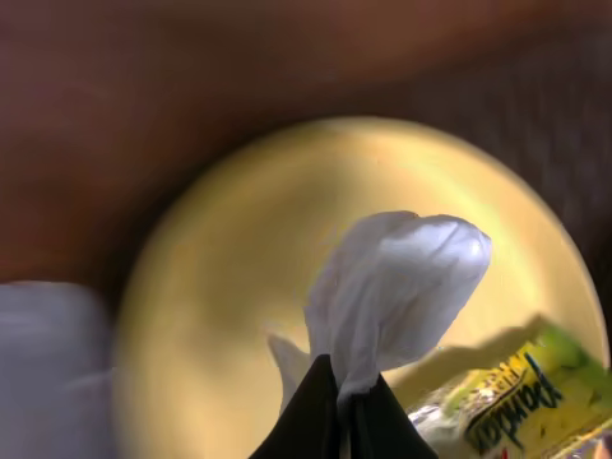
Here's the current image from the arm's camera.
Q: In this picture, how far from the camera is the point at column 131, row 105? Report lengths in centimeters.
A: 20.2 centimeters
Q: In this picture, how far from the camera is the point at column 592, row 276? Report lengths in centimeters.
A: 17.4 centimeters
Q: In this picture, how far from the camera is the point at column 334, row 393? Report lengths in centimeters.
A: 7.8 centimeters
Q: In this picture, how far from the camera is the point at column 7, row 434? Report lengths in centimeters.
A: 16.8 centimeters
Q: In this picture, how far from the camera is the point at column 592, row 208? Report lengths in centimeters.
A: 18.0 centimeters
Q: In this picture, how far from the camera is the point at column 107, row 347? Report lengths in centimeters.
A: 17.3 centimeters
